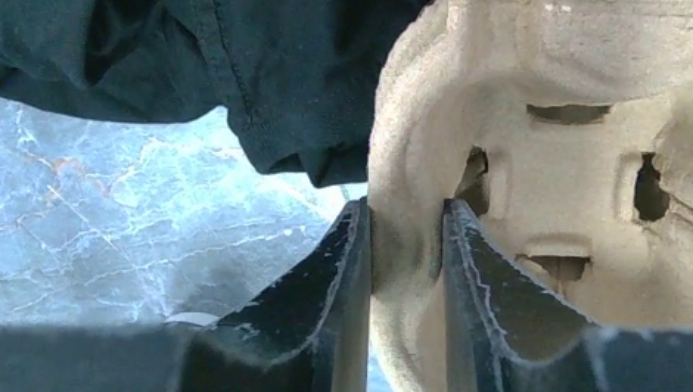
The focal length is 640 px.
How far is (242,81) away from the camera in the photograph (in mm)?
218

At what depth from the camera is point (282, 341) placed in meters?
0.074

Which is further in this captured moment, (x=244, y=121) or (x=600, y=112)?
(x=244, y=121)

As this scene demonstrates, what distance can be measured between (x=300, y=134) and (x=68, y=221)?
0.151m

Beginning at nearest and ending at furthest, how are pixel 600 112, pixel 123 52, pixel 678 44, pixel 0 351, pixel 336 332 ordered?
pixel 0 351 → pixel 336 332 → pixel 678 44 → pixel 600 112 → pixel 123 52

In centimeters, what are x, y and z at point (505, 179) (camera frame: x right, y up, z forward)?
(4.4, 0.5, 17.3)

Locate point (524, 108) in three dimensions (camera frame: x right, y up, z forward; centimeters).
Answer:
(4.7, 2.3, 16.5)

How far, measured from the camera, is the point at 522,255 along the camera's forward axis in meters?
0.179

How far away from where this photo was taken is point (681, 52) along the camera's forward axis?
122mm

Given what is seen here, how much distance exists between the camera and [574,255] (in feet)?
0.577

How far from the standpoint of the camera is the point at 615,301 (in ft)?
0.562

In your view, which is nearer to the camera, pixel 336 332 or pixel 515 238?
pixel 336 332

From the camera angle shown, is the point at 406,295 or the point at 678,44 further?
the point at 406,295

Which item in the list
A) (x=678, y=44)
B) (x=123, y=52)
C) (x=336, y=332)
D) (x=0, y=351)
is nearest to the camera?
(x=0, y=351)

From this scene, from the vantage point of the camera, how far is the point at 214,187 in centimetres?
28.2

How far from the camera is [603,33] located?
121 mm

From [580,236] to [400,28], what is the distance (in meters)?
0.081

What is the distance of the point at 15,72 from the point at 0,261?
105mm

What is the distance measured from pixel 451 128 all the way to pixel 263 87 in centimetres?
9.0

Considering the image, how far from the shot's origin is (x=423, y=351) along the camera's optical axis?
0.494 feet

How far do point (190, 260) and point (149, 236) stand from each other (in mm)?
22

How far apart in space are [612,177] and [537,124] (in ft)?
0.090

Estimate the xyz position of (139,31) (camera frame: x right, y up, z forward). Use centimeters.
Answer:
(-6.9, 5.5, 21.7)
